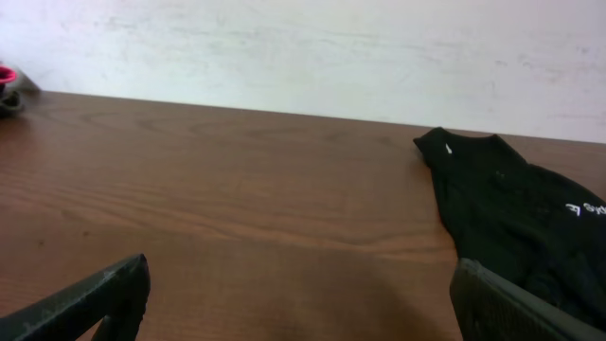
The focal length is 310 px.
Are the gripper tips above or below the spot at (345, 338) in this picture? above
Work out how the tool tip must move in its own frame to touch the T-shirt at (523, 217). right 25.3 centimetres, down 12.3 centimetres, forward 22.4 centimetres
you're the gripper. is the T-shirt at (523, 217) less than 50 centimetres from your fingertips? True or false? true
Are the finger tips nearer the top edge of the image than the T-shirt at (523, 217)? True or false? false
